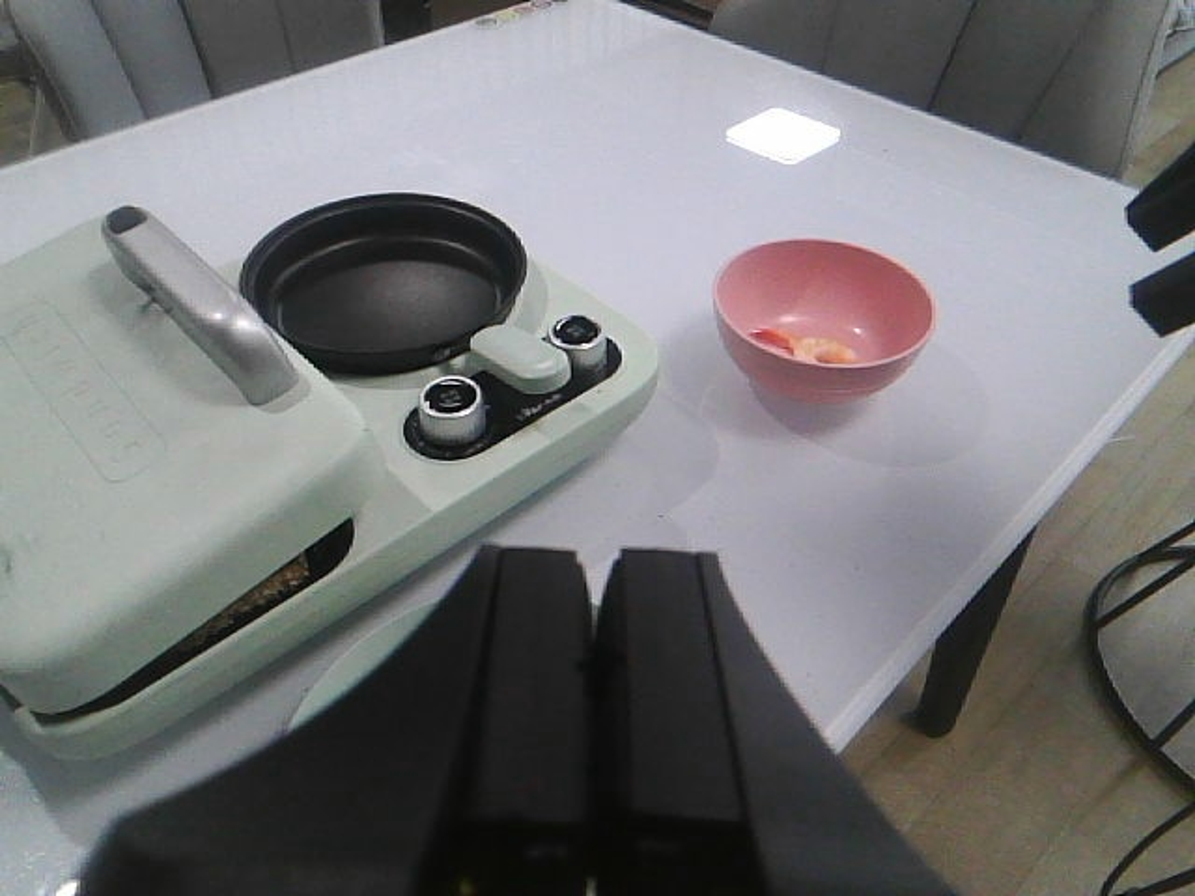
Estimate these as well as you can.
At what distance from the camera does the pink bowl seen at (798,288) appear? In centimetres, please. It's roughly 62.0 cm from the lens.
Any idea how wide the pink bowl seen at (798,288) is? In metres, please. 0.133 m, roughly.
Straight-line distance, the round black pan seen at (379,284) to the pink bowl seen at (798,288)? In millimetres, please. 276 mm or so.
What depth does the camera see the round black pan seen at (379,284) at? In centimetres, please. Approximately 57.7 cm.
